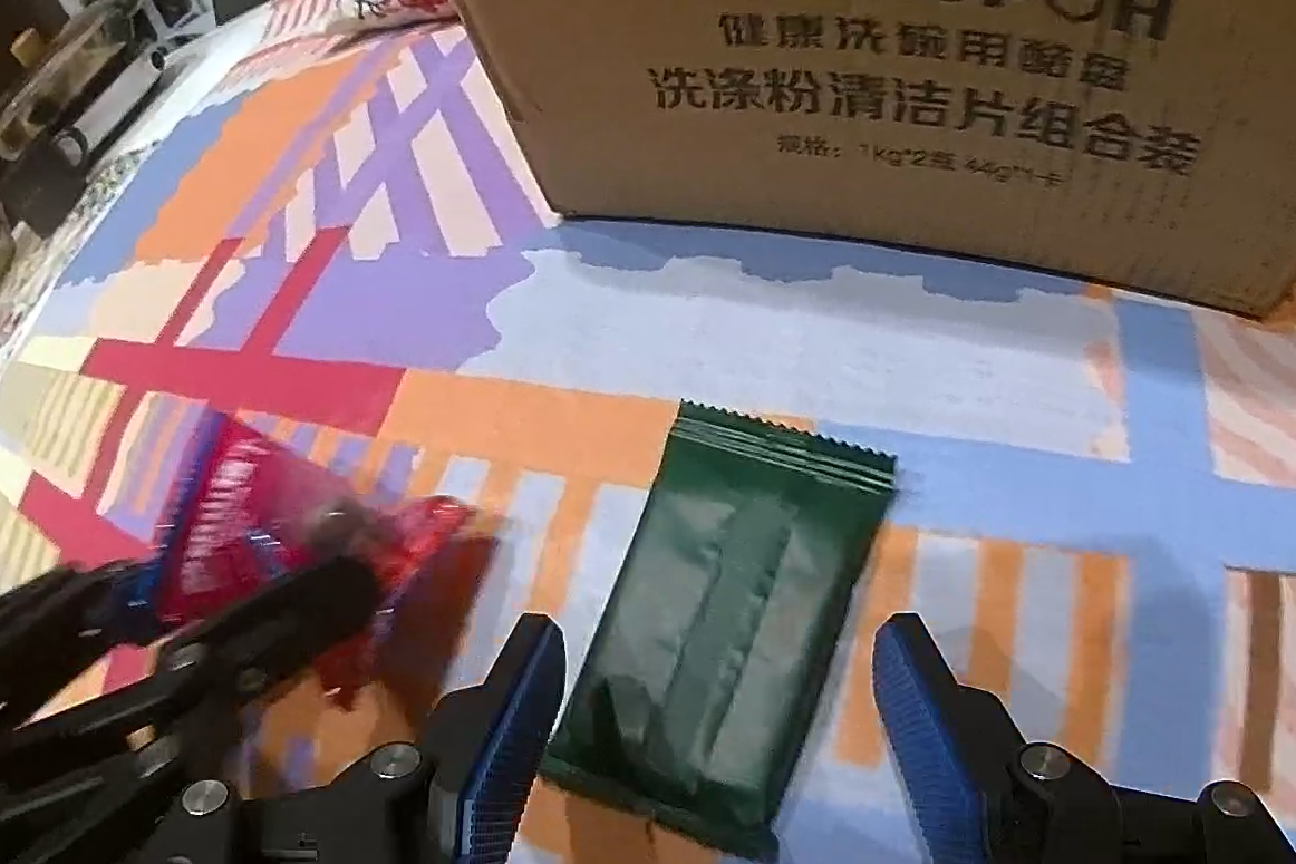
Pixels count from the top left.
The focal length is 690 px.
Prompt: To shift a digital zoom from framing the red packet @ (263, 523) to framing the green packet @ (726, 623), which horizontal direction must the view pan in the image, right or left?
Response: right

Prompt: To get the cardboard box @ (932, 10) more centred, should the arm rotate the camera a bit left?
Response: no

Prompt: After rotating the image a quarter turn to the left, would the green packet @ (726, 623) sit above or below the red packet @ (263, 523)?
Response: above

